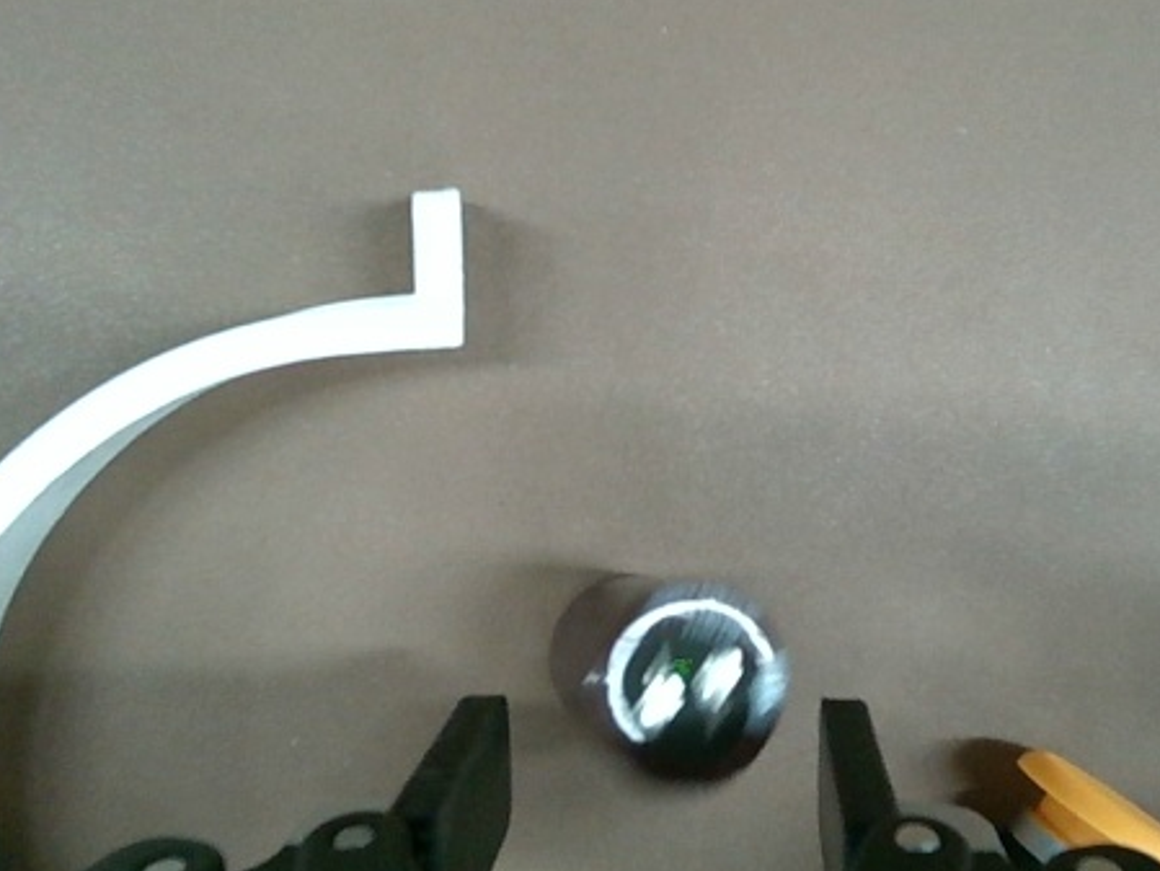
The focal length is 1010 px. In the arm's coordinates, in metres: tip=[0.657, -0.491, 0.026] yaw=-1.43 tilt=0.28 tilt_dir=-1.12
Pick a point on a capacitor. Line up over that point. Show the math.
Capacitor: pixel (670, 673)
Spot straight below the gripper: (633, 737)
Gap right in the image ~ -0.003 m
Gap up in the image ~ 0.024 m
Image right, in the arm's axes = (cos(yaw), sin(yaw)) = (cos(-1.43), sin(-1.43)) = (0.140, -0.990)
Image up, in the arm's axes = (-sin(yaw), cos(yaw)) = (0.990, 0.140)
Move = gap right * image right + gap up * image up = -0.003 * (0.140, -0.990) + 0.024 * (0.990, 0.140) = (0.023, 0.006) m
Goal = tip + move = (0.657, -0.491) + (0.023, 0.006) = (0.680, -0.485) m
Distance to move = sqrt(0.023**2 + 0.006**2) = 0.024 m
Lined up already (within 0.02 m)? 0.024 >= 0.02, so no
